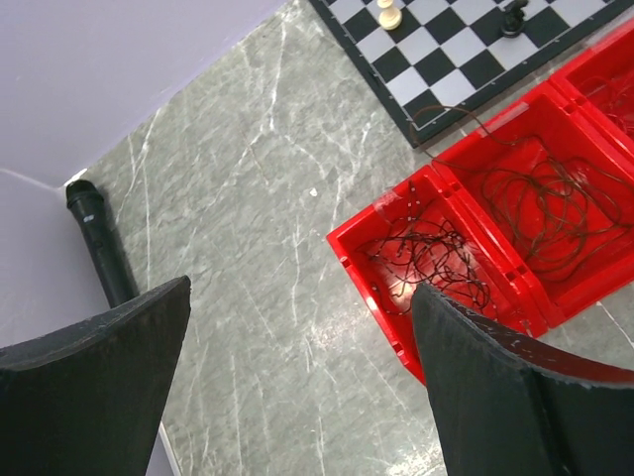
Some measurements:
So how far away from us is point 350,462 in this picture? Use mm. Tell me briefly.
Answer:
Around 412 millimeters.
What is the Euclidean distance between point 413,260 and point 350,141? Use mm. Tell me briefly.
Answer:
About 166 millimeters.
How far away from the viewer does point 350,141 sit? Use mm. Tell me briefly.
Answer:
It's about 474 millimeters away.
closer to camera: point 334,97 or point 413,260? Tell me briefly.
Answer:
Point 413,260, it seems.
Distance of point 97,49 from camera < 200 millimeters? Return a boolean.
Answer:
false
Say how far point 97,49 is from point 498,361. Use mm. Tell me briefly.
Answer:
They're about 587 millimeters apart.
Compute the depth of point 498,361 in camera coordinates. Use mm. Tell me briefly.
Answer:
The depth is 77 millimeters.
Give the depth of point 119,63 relative to the camera. Use mm. Tell me briefly.
Answer:
520 millimeters, roughly.
